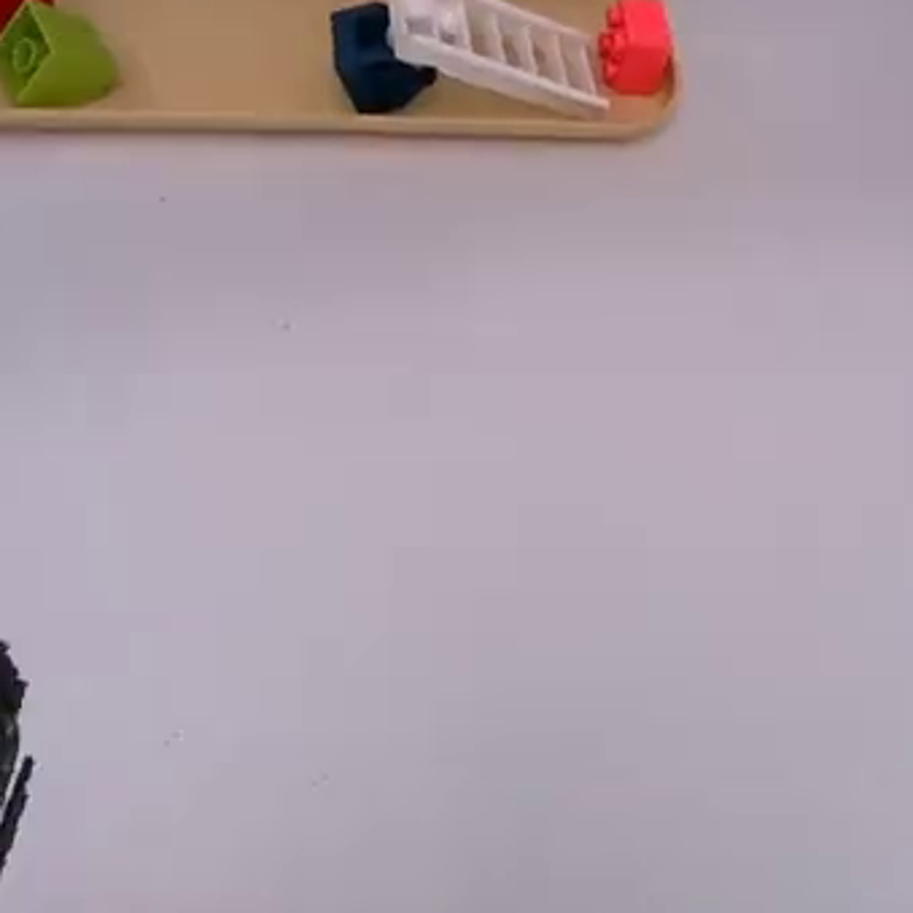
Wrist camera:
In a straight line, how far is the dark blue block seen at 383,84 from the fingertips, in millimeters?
Distance is 360mm.
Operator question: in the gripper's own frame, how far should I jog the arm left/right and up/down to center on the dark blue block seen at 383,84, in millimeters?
The gripper should go 58mm left and 36mm down.
